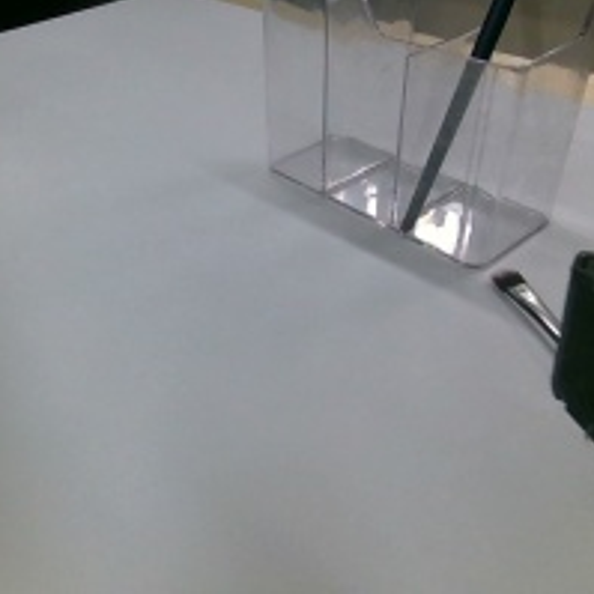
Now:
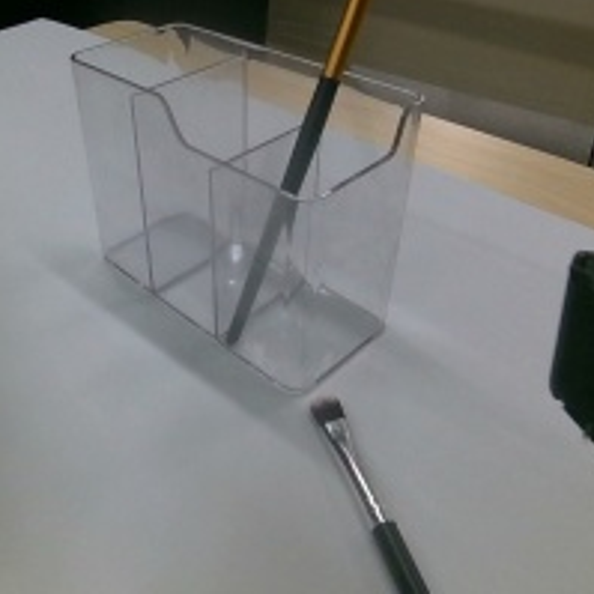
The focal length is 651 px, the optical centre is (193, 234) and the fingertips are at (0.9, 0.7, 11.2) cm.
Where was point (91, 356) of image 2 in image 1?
[270, 242]
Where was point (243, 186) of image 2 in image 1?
[444, 66]
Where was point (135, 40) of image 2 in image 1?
out of view
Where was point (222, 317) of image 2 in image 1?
[398, 205]
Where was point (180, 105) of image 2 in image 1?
[375, 5]
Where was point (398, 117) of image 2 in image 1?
[587, 5]
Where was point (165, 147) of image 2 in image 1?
[360, 43]
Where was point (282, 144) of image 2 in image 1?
[463, 42]
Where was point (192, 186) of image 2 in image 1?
[384, 78]
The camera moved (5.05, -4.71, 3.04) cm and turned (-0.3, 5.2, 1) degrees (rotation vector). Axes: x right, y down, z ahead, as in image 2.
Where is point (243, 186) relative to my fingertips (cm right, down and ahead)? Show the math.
Same point in image 1: (444, 66)
Lens distortion: small
With the camera's turn undone = (444, 66) rotated by (0.3, -5.2, -1) degrees = (376, 64)
Shift in x = 376 - 243 = 133 px
Pixels from centre = 376 - 193 = 183 px
Depth = (focal length × move right - pixels from centre × move ahead) / shift = (651 × 5.05 - 183 × 3.04) / 133 = (3287.55 - 556.32) / 133 = 2731.23 / 133 = 20.5 cm
Right of the camera = (x - centre x) × depth / focal length = (243 - 193) × 20.5 / 651 = 1.6 cm
Down from the camera = (y - centre y) × depth / focal length = (186 - 234) × 20.5 / 651 = -1.5 cm
Offset = (right, down, depth) - fingertips = (1.6, -1.5, 20.5) - (0.9, 0.7, 11.2) = (0.7, -2.2, 9.3) cm
Is that point where the fingertips would close? no
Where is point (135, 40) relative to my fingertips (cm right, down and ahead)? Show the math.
Same point in image 1: out of view, so can't triangulate
Estimated depth ≈ 27.6 cm
Right of the camera = (x - centre x) × depth / focal length = (135 - 193) × 27.6 / 651 = -2.5 cm
Down from the camera = (y - centre y) × depth / focal length = (40 - 234) × 27.6 / 651 = -8.2 cm
Offset = (right, down, depth) - fingertips = (-2.5, -8.2, 27.6) - (0.9, 0.7, 11.2) = (-3.4, -8.9, 16.4) cm
Is that point where the fingertips would close? no
